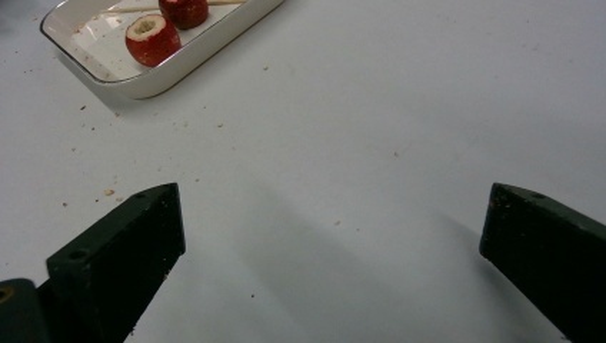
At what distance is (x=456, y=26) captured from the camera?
0.543 feet

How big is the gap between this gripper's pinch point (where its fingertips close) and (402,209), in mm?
29

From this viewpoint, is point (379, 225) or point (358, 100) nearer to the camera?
point (379, 225)

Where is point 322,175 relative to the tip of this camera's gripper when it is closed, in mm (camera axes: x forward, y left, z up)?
(18, 1, 5)

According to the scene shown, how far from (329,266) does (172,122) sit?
11.5 centimetres

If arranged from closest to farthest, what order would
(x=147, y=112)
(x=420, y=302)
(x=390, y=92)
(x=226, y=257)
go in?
(x=420, y=302), (x=226, y=257), (x=390, y=92), (x=147, y=112)

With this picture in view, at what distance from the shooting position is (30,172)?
16.6 centimetres

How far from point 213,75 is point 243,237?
0.107 m

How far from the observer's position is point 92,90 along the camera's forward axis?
0.198 metres

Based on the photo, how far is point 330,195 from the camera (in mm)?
124

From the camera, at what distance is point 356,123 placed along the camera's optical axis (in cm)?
14.2

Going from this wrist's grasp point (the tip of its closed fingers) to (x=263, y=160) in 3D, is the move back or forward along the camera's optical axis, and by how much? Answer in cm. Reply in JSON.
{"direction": "forward", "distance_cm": 2.8}

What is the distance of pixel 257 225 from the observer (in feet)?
0.404

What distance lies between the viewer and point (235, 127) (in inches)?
6.11

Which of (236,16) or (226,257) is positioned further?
(236,16)

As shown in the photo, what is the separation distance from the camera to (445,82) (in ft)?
0.477

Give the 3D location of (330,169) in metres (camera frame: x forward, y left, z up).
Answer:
(0.131, -0.012, 0.001)

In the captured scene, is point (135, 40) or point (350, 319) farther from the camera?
point (135, 40)

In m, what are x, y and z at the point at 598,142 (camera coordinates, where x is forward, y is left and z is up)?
(0.115, -0.110, 0.011)

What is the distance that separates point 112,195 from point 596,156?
0.657ft

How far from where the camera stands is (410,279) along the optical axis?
101 millimetres

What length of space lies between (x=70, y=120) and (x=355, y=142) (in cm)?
17.0

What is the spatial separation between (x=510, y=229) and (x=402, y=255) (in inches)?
1.50

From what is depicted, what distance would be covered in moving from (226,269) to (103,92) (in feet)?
0.499

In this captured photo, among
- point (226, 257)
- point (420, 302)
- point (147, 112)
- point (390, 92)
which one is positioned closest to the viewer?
point (420, 302)

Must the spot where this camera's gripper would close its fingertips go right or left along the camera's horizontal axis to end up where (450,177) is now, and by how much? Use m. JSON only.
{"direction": "right", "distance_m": 0.048}

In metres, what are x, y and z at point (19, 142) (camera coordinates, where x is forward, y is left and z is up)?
(0.183, 0.168, 0.017)
